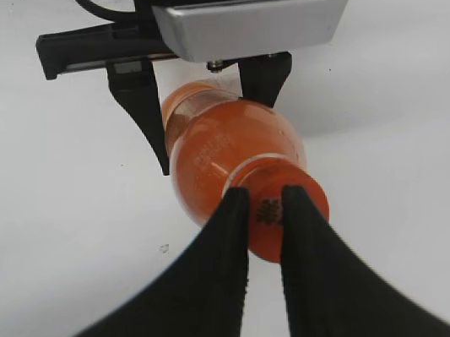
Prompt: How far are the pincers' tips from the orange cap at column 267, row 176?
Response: 1.3 cm

